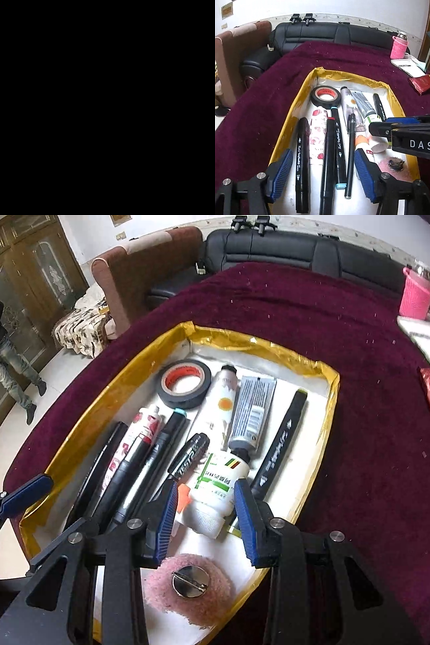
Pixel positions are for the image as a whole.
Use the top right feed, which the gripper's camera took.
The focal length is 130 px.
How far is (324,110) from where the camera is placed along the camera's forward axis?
0.212m

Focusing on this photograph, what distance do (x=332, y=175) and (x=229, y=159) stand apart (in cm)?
15.7

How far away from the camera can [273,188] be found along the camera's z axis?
0.063 metres

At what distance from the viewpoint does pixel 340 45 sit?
662mm

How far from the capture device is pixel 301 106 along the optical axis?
20.8 centimetres

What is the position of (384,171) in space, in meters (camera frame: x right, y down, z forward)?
(0.079, 0.078, 0.127)

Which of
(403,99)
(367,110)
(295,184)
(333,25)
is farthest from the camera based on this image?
(333,25)

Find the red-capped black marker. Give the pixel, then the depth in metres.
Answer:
[328,168], 0.141 metres

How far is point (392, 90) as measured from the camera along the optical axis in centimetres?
32.8

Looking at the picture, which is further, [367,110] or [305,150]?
[367,110]

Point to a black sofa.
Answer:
(317, 33)

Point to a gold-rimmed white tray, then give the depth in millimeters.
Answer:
[289,121], 158 millimeters

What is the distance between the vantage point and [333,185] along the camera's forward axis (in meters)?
0.131

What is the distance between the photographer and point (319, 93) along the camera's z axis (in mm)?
263

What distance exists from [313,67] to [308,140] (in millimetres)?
276

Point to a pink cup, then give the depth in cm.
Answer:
[399, 47], 52.1 cm

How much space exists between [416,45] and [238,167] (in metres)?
2.280

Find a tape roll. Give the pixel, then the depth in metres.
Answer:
(325,95), 0.264 metres

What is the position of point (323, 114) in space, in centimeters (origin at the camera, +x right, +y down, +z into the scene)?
(0.1, 1.2, 20.5)

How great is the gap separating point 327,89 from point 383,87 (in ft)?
0.445

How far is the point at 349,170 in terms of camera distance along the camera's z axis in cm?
14.5

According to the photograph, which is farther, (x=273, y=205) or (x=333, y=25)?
(x=333, y=25)

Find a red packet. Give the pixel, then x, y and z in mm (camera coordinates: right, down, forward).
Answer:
[422, 83], at (371, -100, 351)
